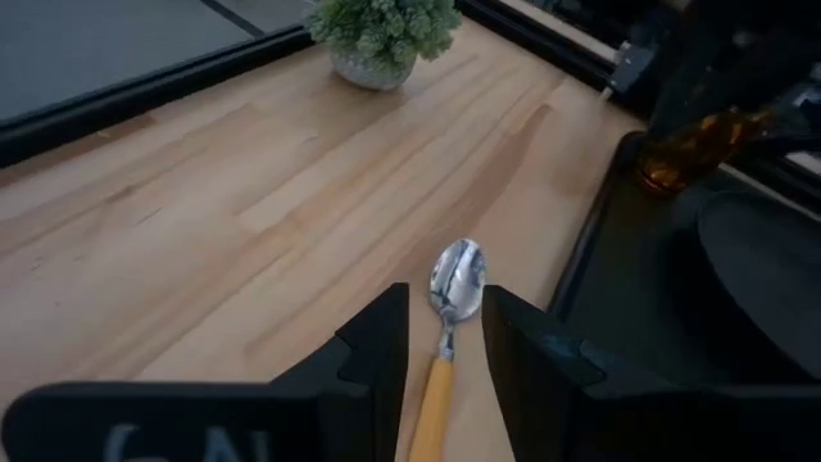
How far does the hand need to go straight ahead to be even with the spoon located at (457, 276)? Reply in plain English. 180 mm from the fingertips.
I'm teleoperating. How do I nudge the gripper in its own frame to get to the small green plant located at (389, 30)? Reply in plain English. 32 mm to the left, 100 mm up and 304 mm forward from the fingertips.
Give the lateral move that would center the gripper on the spoon located at (457, 276). Reply in plain English. 21 mm to the right, more or less.
Can you tell me the distance from the gripper's fingers to the orange handle located at (431, 424)? Reply in plain English. It's 169 mm.
